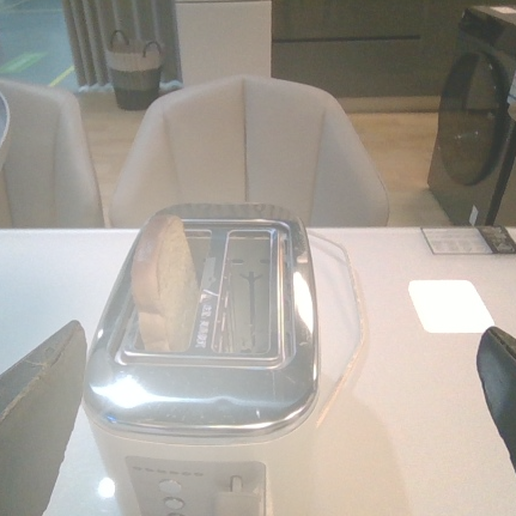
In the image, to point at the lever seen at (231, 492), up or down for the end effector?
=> down
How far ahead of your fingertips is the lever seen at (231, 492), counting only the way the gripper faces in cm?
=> 9.6
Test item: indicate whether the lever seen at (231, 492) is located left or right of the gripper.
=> left
